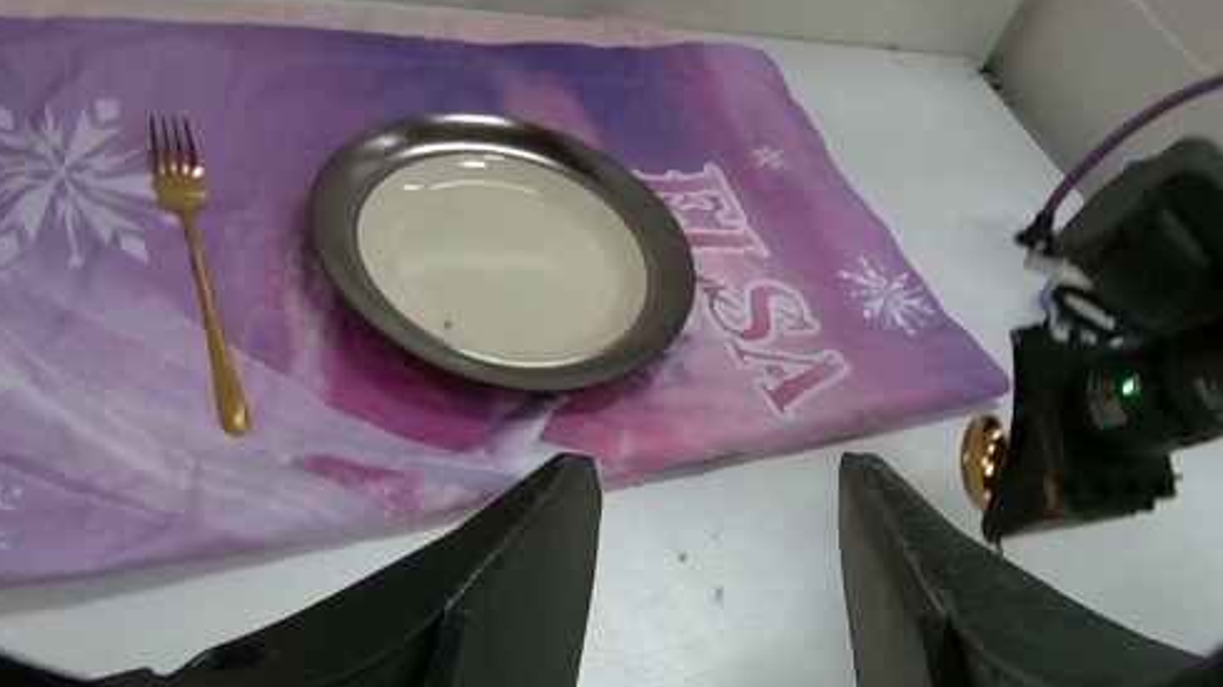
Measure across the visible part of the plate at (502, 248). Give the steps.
Real size ≈ 21.9 cm
Opposite edges: (313, 188), (687, 313)
Size in pixels = √((687 - 313)² + (313 - 188)²) = 394 px
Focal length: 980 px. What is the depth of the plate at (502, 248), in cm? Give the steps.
Depth = focal length · real size / size in pixels = 980 · 21.9 / 394 = 54.5 cm
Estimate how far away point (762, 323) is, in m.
0.636
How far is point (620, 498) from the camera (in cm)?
51.6
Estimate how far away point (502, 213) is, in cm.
60.3
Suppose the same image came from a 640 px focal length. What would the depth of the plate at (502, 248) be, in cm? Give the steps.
Depth = focal length · real size / size in pixels = 640 · 21.9 / 394 = 35.6 cm
